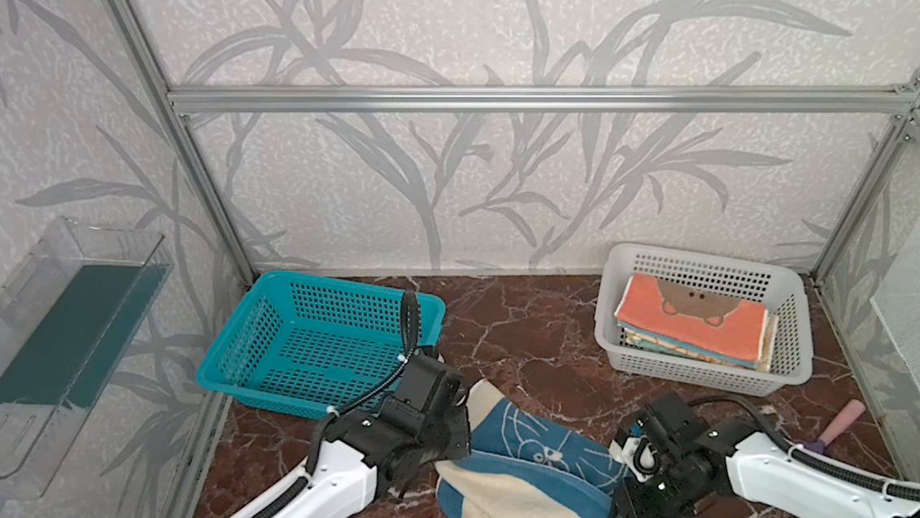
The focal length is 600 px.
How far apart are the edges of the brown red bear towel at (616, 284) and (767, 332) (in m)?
0.28
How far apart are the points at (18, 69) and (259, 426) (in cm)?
58.9
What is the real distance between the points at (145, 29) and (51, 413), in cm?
60.8
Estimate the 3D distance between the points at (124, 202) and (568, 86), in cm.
70.9
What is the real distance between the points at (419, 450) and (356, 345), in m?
0.55
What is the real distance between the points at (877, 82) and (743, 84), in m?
0.21
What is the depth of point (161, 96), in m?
0.95
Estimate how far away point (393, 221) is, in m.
1.19
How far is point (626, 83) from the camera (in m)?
0.98
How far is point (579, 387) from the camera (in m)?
1.07
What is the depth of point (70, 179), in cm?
79.2
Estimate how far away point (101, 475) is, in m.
0.85
